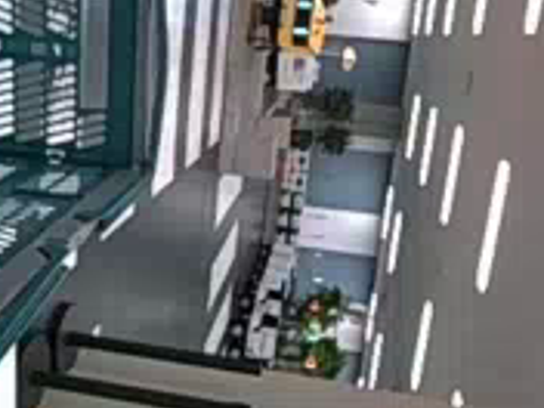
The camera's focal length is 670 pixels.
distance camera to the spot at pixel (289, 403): 9.8 ft
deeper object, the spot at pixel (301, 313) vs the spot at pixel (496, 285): the spot at pixel (301, 313)
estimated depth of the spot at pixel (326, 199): 39.4 ft
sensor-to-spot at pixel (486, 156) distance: 23.3 ft
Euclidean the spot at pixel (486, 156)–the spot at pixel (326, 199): 16.6 ft
